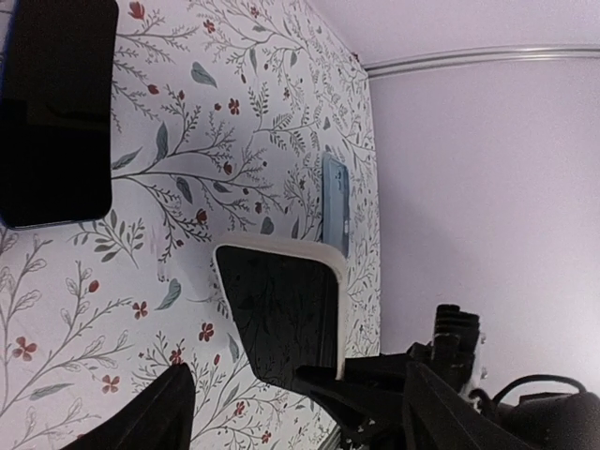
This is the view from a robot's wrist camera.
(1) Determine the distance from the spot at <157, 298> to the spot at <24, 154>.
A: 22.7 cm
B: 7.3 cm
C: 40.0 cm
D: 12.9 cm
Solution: D
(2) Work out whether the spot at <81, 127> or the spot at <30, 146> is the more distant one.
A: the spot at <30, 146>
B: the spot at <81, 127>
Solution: B
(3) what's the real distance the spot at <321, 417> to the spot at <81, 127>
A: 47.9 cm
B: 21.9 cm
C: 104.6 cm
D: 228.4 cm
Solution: A
